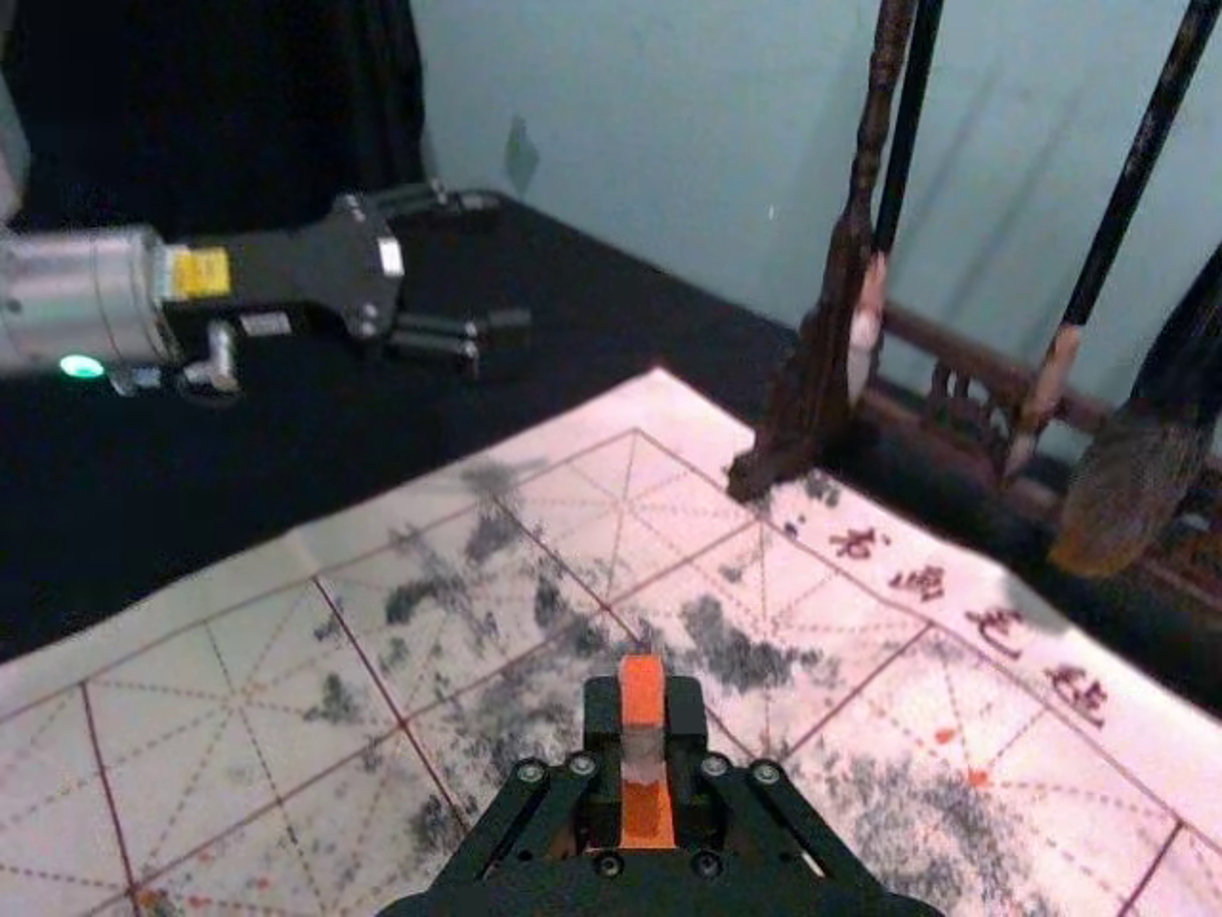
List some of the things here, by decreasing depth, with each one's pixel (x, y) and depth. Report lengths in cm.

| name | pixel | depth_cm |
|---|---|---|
| calligraphy brush | [808, 409] | 38.1 |
| calligraphy brush | [865, 329] | 33.0 |
| white calligraphy practice sheet | [312, 719] | 29.6 |
| calligraphy brush | [1133, 478] | 23.5 |
| calligraphy brush | [1196, 27] | 20.1 |

